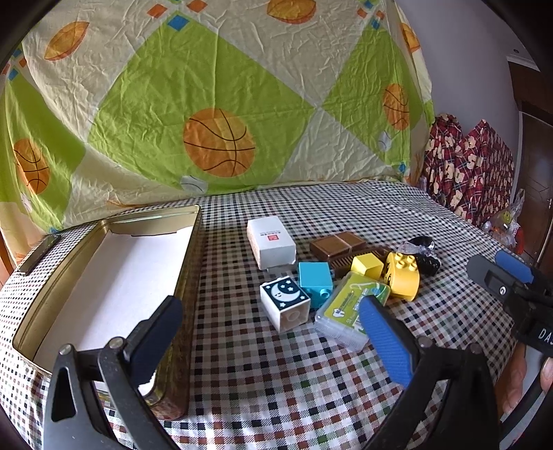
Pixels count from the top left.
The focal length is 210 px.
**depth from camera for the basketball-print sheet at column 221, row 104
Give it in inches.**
14.5 inches.

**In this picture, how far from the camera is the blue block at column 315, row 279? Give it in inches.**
7.8 inches.

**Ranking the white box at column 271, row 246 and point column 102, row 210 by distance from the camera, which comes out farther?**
Point column 102, row 210.

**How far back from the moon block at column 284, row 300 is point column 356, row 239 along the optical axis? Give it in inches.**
4.4 inches.

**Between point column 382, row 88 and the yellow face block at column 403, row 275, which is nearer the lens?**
The yellow face block at column 403, row 275.

